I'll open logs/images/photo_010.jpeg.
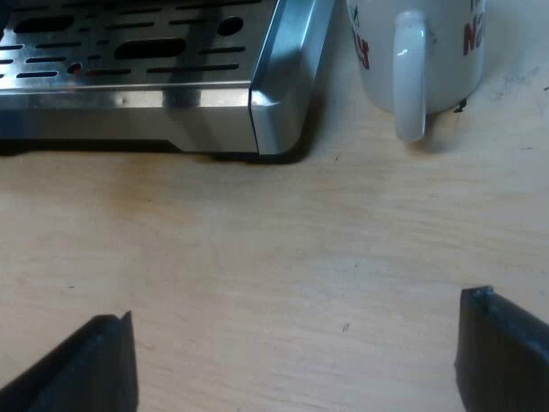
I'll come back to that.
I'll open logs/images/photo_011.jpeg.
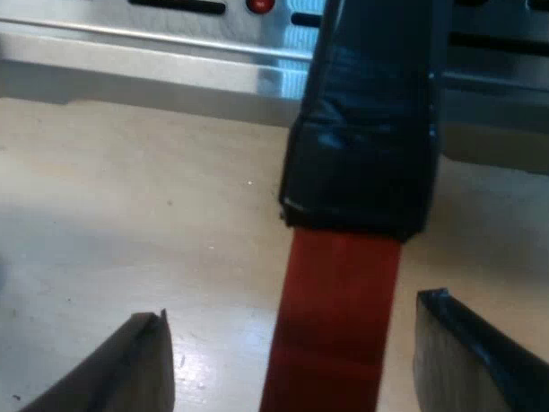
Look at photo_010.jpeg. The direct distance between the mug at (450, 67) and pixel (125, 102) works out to 207 mm.
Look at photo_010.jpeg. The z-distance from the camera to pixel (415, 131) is 314 mm.
